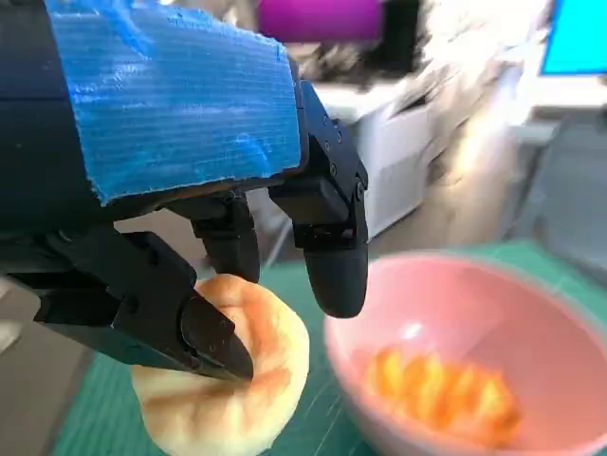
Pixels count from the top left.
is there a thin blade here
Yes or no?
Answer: No.
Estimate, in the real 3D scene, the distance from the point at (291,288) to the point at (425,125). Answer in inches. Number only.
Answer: 57.3
